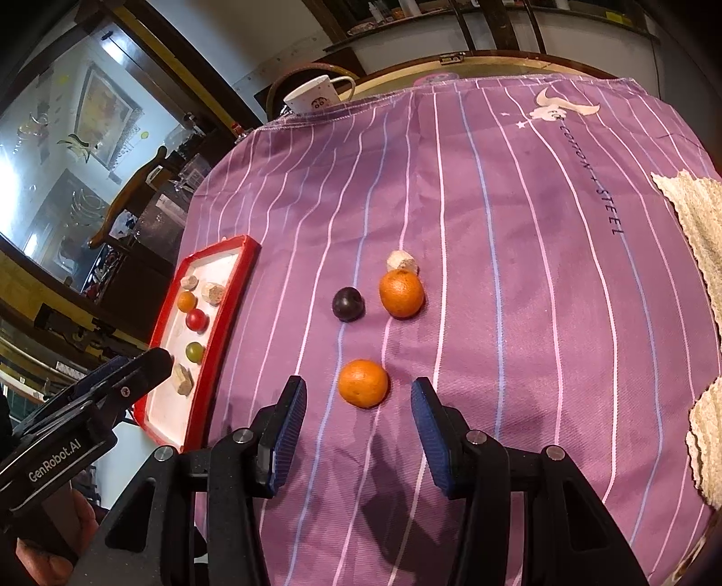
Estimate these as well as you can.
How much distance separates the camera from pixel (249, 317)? 30.5 cm.
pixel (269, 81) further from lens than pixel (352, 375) Yep.
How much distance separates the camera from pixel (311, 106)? 41.3 cm.
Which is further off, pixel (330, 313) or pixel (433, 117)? Pixel (433, 117).
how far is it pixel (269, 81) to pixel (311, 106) 154.8 cm.
